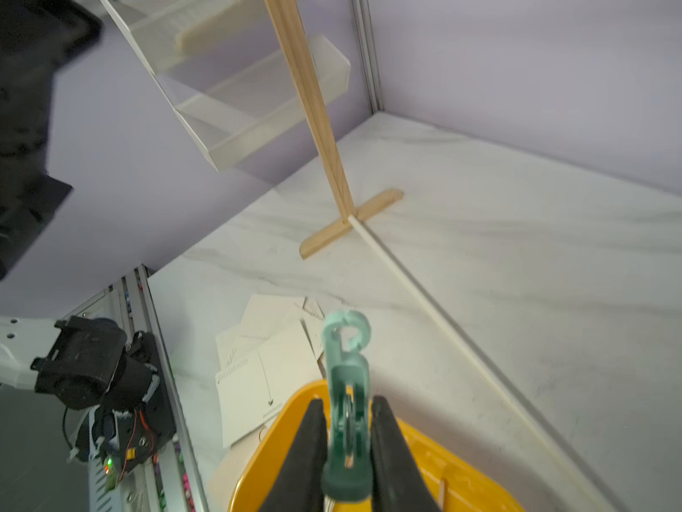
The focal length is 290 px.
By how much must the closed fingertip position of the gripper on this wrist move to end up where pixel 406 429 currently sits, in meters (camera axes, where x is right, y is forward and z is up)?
(0.058, 0.169, -0.099)

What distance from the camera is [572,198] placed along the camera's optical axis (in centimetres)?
44.6

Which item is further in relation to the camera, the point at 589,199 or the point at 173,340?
the point at 173,340

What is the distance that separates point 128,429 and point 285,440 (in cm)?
26.2

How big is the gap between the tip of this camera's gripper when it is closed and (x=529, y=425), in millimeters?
295

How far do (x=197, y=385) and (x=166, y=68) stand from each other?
0.44 metres

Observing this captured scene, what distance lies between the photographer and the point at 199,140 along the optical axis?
1.604ft

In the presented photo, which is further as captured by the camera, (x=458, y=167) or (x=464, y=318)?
(x=458, y=167)

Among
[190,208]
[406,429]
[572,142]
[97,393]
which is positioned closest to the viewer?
[406,429]

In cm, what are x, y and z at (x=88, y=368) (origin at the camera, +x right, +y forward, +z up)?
(-29.8, 34.4, -12.4)

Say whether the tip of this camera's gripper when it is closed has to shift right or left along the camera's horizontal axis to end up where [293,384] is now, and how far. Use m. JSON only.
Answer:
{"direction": "left", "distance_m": 0.066}

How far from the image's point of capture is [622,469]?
0.846 ft

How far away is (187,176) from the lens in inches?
24.88

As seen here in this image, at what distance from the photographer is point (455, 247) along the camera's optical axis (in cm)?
45.3

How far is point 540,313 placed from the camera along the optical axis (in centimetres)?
35.7

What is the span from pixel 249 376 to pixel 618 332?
1.513ft

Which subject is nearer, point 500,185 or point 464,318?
point 464,318

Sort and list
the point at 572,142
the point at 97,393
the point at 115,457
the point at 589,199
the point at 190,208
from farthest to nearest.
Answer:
1. the point at 190,208
2. the point at 572,142
3. the point at 589,199
4. the point at 115,457
5. the point at 97,393

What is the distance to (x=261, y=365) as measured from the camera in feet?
1.37

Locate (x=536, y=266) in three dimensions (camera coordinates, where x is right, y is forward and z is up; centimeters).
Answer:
(27.2, 39.5, -1.4)

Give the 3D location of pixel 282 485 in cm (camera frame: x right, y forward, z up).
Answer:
(-1.3, 6.3, -4.6)

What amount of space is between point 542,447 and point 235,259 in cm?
54.1

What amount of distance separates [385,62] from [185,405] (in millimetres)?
810

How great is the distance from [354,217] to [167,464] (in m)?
0.44

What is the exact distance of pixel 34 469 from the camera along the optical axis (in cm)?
42.4

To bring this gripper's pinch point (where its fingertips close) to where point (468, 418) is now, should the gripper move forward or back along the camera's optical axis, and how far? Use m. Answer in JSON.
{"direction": "forward", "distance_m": 0.217}

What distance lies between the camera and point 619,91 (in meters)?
0.40
